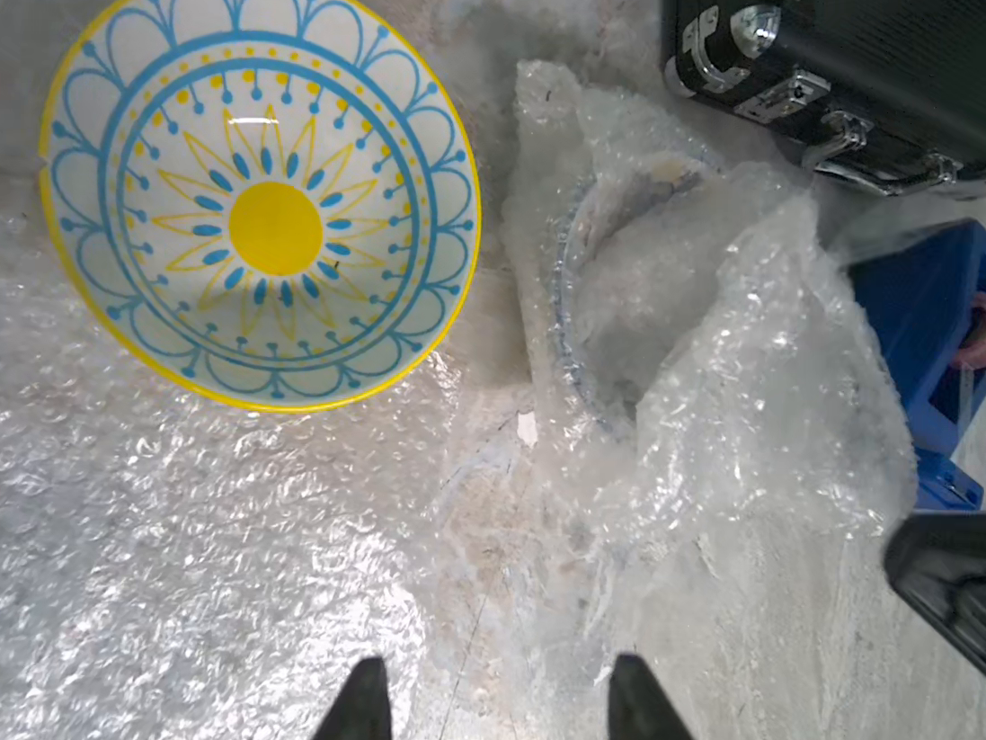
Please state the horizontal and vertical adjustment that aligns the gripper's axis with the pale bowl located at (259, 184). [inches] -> It's 3.4 in left and 1.3 in up.
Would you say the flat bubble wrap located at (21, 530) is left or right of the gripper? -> The answer is left.
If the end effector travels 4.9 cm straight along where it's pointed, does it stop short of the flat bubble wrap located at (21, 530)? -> yes
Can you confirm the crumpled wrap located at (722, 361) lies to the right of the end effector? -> yes
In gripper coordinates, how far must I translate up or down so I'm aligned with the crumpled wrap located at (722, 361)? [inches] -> Move the gripper 0.8 in down.
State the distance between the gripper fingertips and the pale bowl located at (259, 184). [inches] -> My estimate: 7.0 in.
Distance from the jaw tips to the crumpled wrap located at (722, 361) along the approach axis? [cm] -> Close to 12.7 cm.
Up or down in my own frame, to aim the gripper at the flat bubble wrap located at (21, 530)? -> You'd move down.
